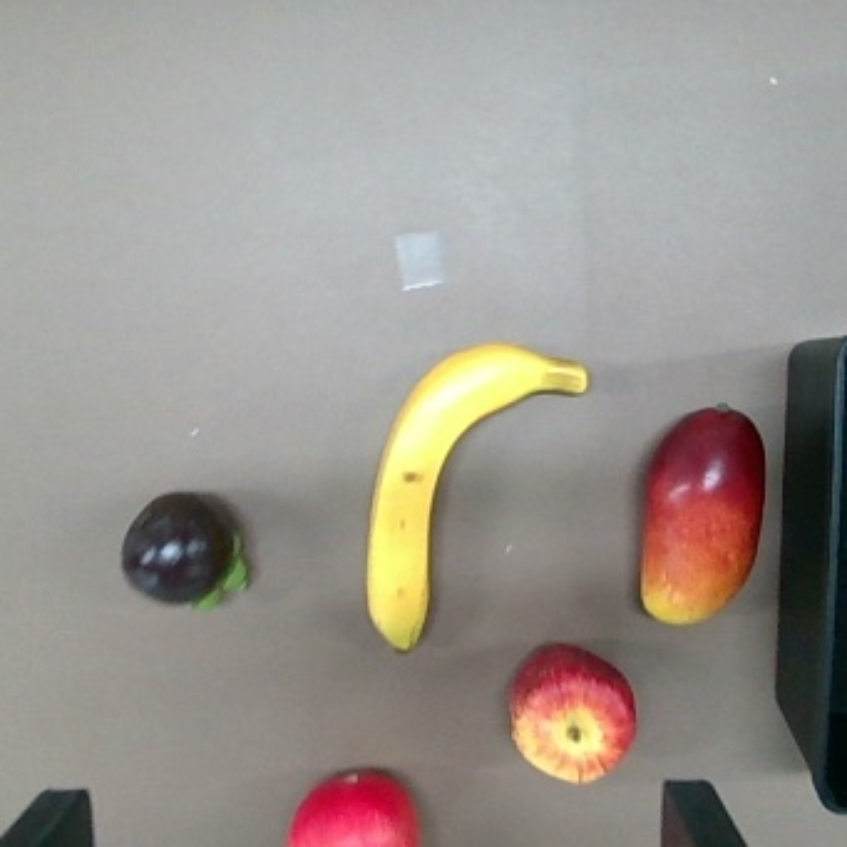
Is the apple under 10 cm across?
A: No
B: Yes

B

State whether the banana lies to the right or left of the apple as seen in the image.
A: right
B: left

B

Quick one: in the image, is the apple down or up from the banana?
A: up
B: down

B

